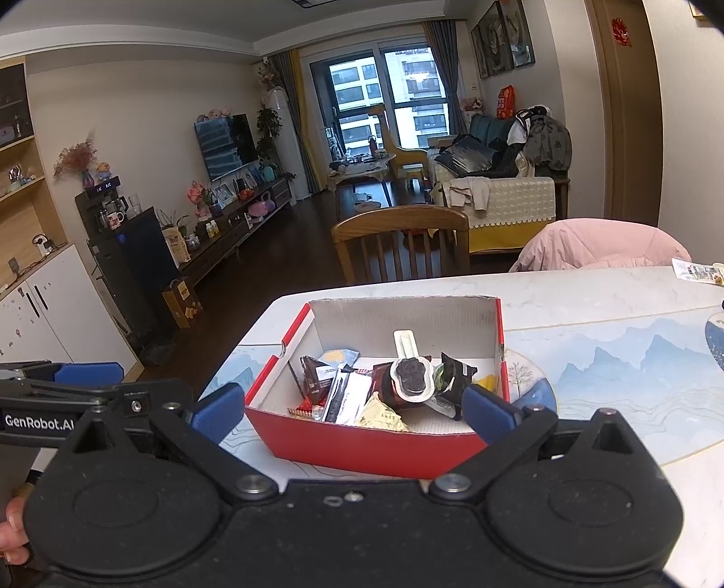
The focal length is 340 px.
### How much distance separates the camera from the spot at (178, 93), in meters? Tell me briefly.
Close to 2.54 metres.

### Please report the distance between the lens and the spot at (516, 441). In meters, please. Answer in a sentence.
That's 0.07 metres.

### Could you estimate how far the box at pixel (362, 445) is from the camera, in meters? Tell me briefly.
Roughly 0.31 metres from the viewpoint.

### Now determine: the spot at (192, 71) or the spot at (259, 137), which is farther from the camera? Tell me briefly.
The spot at (259, 137), by depth.

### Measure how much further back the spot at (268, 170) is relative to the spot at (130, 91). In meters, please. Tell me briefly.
About 2.16 metres.

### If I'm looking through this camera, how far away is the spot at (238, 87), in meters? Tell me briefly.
Maybe 3.54 metres.

